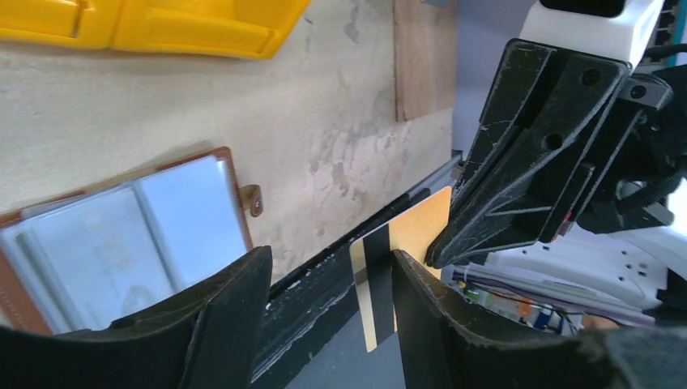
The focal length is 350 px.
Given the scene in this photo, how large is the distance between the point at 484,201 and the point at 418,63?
0.434 metres

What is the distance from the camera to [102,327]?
0.730 feet

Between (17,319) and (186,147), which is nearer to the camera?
(17,319)

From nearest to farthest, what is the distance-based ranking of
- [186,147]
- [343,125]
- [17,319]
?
[17,319], [186,147], [343,125]

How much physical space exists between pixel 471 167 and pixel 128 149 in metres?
0.218

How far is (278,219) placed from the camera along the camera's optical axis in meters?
0.357

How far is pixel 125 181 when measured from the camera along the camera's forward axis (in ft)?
0.743

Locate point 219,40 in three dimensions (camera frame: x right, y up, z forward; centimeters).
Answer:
(-8.8, 10.6, 23.3)

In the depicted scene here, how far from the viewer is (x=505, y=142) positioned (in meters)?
0.174

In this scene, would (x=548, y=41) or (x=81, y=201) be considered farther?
(x=81, y=201)

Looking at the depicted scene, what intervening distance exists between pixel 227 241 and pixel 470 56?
0.616m

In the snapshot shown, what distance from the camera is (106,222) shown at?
217 millimetres

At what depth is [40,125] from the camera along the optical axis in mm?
193

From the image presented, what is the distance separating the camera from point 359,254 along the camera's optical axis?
0.458 ft

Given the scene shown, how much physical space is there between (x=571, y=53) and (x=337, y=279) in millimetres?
357

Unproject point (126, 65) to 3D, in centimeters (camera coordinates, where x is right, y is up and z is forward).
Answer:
(-14.4, 8.6, 22.3)

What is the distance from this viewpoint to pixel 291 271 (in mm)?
390

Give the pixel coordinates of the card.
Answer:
(409, 243)
